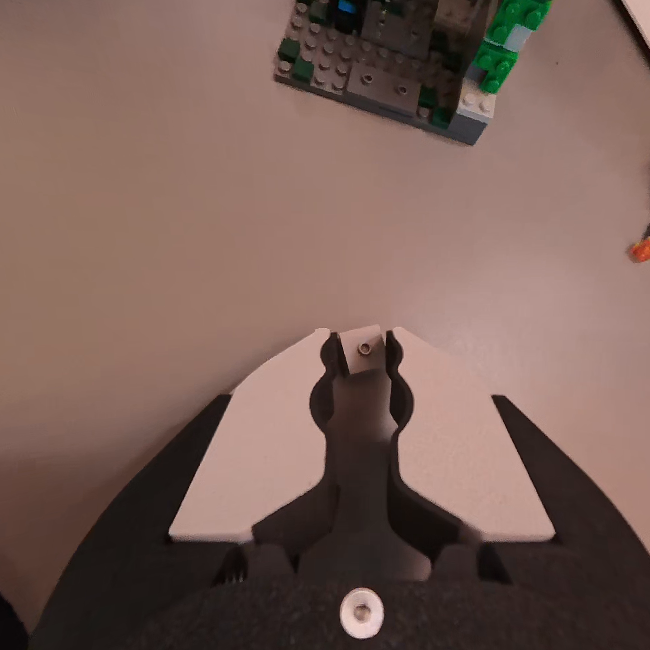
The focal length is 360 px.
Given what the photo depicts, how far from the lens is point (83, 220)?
15.4 centimetres

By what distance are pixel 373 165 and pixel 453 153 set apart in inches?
1.58

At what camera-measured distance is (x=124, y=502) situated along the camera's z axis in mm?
70

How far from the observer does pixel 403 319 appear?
15.4 cm

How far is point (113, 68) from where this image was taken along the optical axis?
0.171 meters

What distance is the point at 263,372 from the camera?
104 mm

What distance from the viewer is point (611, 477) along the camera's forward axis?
0.142 meters

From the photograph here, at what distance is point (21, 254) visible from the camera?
0.150m

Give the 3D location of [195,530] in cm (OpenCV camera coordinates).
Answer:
(-2.2, 3.6, 6.3)

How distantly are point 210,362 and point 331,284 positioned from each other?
0.186ft

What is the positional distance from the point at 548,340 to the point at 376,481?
0.100 meters

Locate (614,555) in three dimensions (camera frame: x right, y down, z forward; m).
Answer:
(0.048, 0.038, 0.052)

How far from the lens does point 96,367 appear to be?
0.141 m

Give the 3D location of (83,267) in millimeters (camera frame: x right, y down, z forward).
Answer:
(-89, -20, 150)

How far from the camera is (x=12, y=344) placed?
0.141 m

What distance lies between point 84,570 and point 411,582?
51 millimetres
